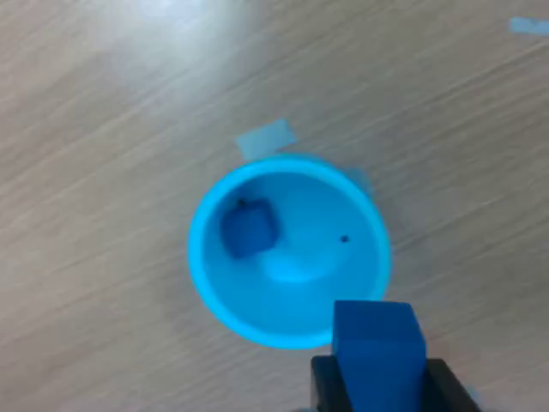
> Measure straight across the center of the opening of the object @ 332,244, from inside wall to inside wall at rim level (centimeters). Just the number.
9.1
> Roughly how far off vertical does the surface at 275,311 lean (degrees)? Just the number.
0
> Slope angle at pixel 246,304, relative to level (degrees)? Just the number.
89
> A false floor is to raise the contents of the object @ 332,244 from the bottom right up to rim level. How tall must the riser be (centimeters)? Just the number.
7.0
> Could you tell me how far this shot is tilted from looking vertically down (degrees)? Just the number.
16
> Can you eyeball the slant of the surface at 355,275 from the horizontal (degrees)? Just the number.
88
